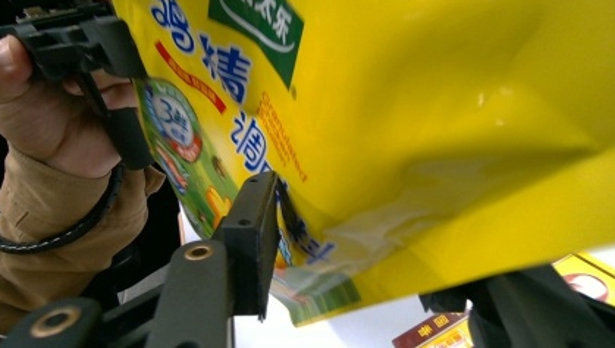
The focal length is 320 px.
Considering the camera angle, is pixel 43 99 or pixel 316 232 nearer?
pixel 316 232

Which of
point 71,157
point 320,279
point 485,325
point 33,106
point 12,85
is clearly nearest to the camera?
point 485,325

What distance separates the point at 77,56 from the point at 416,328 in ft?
0.765

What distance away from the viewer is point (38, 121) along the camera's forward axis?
202 millimetres

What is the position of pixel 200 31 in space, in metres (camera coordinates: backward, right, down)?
(-0.103, -0.035, -0.046)

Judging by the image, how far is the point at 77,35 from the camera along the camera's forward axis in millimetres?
154

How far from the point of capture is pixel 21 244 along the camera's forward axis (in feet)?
0.920

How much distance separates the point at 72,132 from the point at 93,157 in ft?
0.075

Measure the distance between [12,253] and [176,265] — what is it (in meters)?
0.325

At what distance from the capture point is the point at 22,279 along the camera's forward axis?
0.299m

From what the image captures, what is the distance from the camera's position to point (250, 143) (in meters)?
0.114

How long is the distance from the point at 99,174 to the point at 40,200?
5.1cm

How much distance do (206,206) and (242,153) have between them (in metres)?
0.055

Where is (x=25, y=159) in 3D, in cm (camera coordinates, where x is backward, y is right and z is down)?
(-22.4, -19.9, -1.0)

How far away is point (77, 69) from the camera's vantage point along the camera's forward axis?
0.168 meters

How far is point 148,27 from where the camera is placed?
0.396ft

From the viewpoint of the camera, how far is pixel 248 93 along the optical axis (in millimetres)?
102

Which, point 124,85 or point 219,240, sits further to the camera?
point 124,85

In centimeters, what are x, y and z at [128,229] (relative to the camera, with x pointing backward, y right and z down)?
(-31.7, -17.8, 5.6)

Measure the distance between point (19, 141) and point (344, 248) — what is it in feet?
0.760

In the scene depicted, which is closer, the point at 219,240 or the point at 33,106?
the point at 219,240

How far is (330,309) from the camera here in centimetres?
12.3

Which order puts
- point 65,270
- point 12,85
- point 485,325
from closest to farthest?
1. point 485,325
2. point 12,85
3. point 65,270
